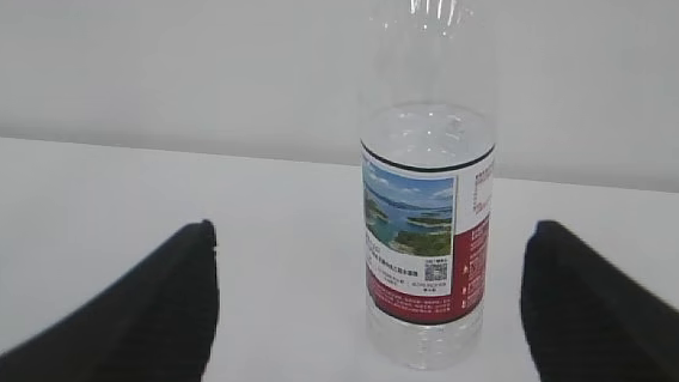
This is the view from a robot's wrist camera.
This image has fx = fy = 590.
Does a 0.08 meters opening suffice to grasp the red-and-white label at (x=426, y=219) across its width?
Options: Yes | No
Yes
